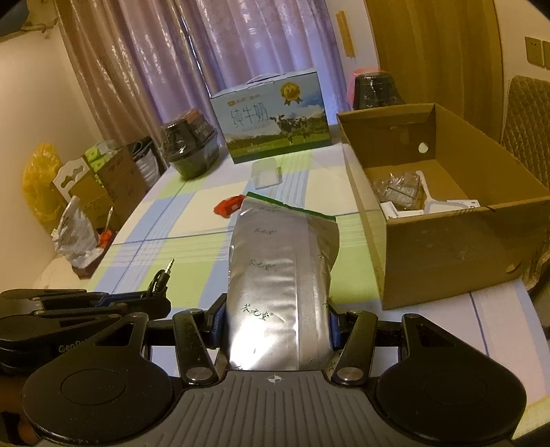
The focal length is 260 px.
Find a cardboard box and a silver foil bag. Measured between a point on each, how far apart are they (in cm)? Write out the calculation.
Cardboard box: at (442, 255), depth: about 20.4 cm
Silver foil bag: at (283, 250), depth: about 13.1 cm
Offset in the image plane: about 15.2 cm
Depth offset = 20.4 - 13.1 = 7.3 cm
Straight-line distance = sqrt(offset in the image plane^2 + depth offset^2) = sqrt(15.2^2 + 7.3^2) = 16.9 cm
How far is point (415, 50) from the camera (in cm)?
52.2
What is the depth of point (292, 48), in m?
1.174
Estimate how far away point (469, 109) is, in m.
0.605
